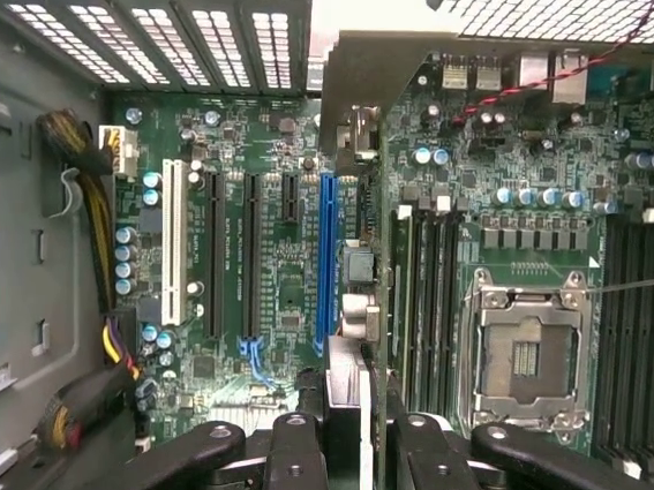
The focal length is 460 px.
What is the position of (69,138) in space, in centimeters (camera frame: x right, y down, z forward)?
(-10.1, -4.1, 17.5)

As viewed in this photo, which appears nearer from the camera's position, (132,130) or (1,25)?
(1,25)

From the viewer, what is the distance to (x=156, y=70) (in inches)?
8.35

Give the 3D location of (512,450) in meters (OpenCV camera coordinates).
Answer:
(0.040, 0.044, 0.096)

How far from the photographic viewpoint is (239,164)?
24.7 cm

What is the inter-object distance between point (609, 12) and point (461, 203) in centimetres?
10.0

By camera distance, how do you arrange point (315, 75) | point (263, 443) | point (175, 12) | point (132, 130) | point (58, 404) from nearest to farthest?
point (263, 443)
point (175, 12)
point (58, 404)
point (315, 75)
point (132, 130)

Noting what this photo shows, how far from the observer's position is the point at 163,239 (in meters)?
0.231

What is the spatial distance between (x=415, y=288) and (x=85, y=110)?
194mm

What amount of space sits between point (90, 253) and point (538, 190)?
0.801 feet

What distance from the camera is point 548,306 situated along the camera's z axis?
10.03 inches

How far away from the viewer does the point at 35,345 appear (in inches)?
7.29

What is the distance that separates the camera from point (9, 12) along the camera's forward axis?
15.3cm

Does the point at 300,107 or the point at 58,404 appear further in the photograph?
the point at 300,107

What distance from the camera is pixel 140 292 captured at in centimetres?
24.5

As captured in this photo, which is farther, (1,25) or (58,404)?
(58,404)

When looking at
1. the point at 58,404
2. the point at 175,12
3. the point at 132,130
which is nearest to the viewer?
the point at 175,12

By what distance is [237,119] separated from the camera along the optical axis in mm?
246

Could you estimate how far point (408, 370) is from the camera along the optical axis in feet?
0.830

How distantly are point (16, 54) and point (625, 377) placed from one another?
0.340 meters

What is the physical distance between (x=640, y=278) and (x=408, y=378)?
146mm

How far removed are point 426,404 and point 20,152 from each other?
22.9 cm

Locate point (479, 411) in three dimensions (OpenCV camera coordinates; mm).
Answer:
(86, 95, 256)
